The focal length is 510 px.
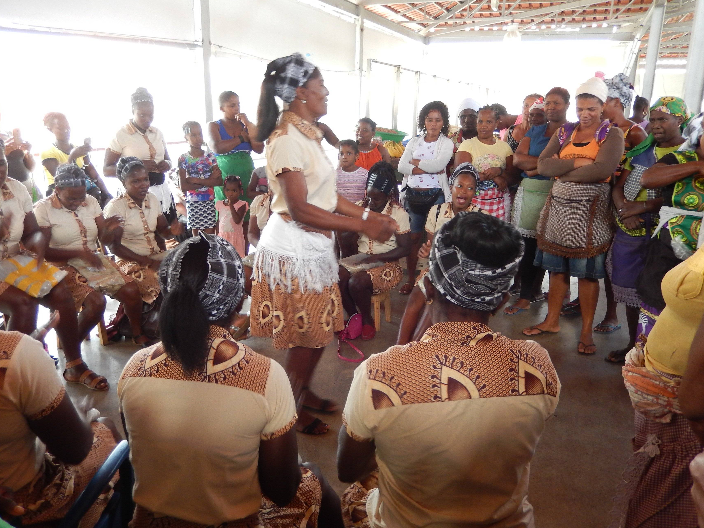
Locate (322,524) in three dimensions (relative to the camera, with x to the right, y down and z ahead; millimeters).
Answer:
(-94, 814, 1569)

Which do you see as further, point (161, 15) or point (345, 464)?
point (161, 15)

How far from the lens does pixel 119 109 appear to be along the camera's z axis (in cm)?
592

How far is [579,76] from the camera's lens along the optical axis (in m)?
16.8

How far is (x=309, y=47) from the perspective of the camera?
9423 millimetres

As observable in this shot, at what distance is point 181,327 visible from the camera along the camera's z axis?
1161mm

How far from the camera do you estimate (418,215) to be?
4582mm

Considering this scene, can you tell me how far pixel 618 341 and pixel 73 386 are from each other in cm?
364

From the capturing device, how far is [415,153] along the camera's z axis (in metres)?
4.56

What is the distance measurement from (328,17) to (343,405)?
9069mm

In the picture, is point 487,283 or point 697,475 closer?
point 697,475

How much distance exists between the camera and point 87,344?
11.5 feet

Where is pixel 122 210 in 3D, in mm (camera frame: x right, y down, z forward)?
(-1570, -364, 3423)

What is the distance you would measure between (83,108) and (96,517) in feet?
16.9

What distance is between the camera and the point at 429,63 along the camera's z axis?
15.9 metres

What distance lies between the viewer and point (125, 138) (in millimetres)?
4260

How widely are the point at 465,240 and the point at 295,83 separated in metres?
1.23

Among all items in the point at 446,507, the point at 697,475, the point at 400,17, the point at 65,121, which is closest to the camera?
the point at 697,475

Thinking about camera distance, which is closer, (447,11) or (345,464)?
(345,464)

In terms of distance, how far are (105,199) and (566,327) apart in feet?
13.5

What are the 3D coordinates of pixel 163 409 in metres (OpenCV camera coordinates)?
(-0.45, 0.34, 1.18)

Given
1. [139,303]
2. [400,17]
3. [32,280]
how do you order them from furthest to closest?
1. [400,17]
2. [139,303]
3. [32,280]

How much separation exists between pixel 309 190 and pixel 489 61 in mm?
17086
